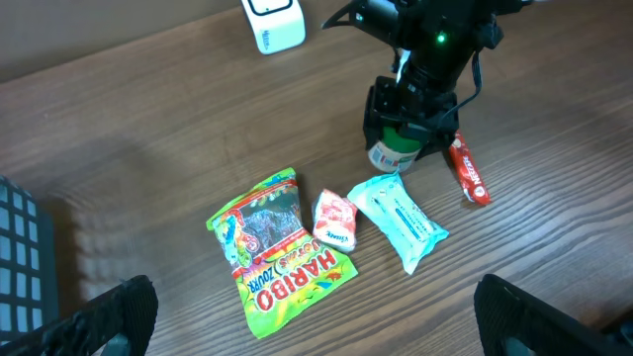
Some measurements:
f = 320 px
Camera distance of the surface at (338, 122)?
51.0 cm

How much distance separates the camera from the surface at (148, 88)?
55.0 cm

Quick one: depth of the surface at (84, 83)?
55.8 cm

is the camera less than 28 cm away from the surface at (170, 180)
no

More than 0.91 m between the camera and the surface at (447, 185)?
no

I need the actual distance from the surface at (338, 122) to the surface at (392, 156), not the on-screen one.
13.0 cm

